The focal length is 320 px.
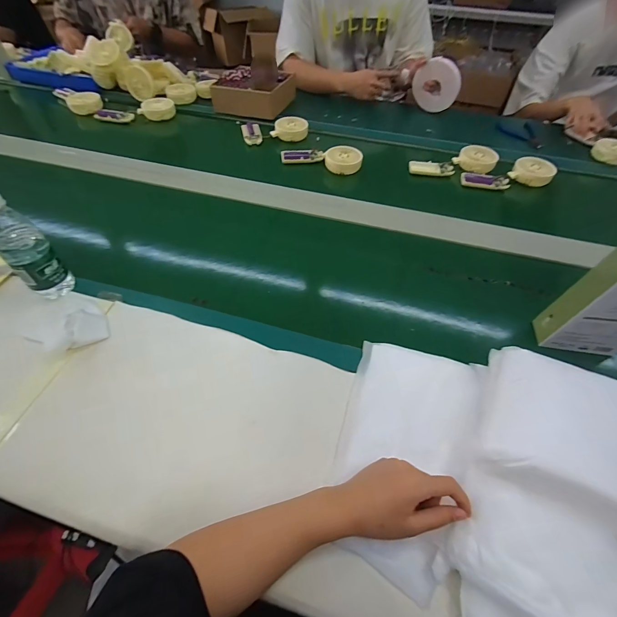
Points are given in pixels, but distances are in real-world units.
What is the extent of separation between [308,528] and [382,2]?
1.405m

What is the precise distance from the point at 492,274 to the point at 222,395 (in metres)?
0.510

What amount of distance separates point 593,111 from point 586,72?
12.88 inches

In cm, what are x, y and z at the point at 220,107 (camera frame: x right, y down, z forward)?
(-25.6, -58.5, 93.1)

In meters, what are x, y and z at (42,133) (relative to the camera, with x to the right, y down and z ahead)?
(-1.039, -0.684, 1.253)

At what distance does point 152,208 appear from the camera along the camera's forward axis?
73.4 centimetres

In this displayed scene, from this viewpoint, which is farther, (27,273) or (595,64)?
(595,64)

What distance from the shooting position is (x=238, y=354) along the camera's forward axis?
47.3 centimetres

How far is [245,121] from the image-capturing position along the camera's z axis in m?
0.918

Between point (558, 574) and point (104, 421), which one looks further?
point (104, 421)

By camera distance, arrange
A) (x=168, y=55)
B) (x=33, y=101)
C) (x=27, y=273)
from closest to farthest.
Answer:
(x=27, y=273)
(x=33, y=101)
(x=168, y=55)

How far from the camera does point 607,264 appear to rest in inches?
15.93

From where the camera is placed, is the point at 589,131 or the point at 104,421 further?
the point at 589,131

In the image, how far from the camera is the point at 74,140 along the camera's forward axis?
128.5 centimetres

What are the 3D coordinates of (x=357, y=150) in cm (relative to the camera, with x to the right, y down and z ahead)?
(12.0, -38.5, 78.0)

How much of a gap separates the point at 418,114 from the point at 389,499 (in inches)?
43.72

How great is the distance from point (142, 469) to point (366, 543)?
277mm

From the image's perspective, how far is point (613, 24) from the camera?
0.978 metres

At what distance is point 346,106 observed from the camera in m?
1.086

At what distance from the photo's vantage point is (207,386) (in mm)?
456

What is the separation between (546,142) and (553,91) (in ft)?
1.022

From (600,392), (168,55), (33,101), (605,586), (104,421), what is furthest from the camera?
(168,55)

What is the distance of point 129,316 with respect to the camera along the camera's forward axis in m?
0.510
